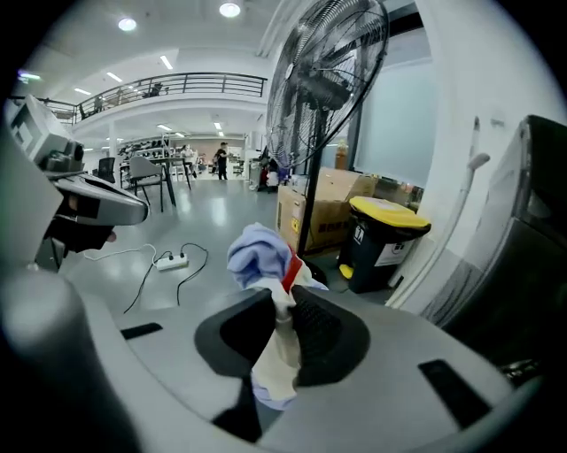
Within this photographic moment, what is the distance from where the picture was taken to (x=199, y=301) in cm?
59.1

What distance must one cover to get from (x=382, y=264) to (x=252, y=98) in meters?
5.58

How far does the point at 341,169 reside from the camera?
1243 mm

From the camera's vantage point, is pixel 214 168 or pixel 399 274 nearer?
pixel 399 274

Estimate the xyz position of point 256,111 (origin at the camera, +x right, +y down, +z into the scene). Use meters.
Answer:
(-1.078, -3.917, 3.928)

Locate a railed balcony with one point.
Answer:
(167,85)

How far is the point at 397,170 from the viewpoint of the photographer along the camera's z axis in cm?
99.8

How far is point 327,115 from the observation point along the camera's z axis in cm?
44.6

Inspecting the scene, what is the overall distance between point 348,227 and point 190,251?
1211 mm

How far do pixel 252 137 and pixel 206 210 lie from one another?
3.97 m

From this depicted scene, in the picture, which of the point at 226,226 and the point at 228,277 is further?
the point at 226,226

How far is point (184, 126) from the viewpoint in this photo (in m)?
3.98

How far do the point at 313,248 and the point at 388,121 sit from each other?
4.727ft

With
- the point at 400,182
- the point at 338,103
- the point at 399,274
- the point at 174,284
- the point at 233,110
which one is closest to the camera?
the point at 338,103

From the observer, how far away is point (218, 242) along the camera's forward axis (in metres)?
1.10

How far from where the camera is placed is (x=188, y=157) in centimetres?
442.9

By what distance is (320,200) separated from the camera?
0.87 meters

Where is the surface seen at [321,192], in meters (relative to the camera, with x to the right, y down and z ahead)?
(0.296, -0.251, 1.117)
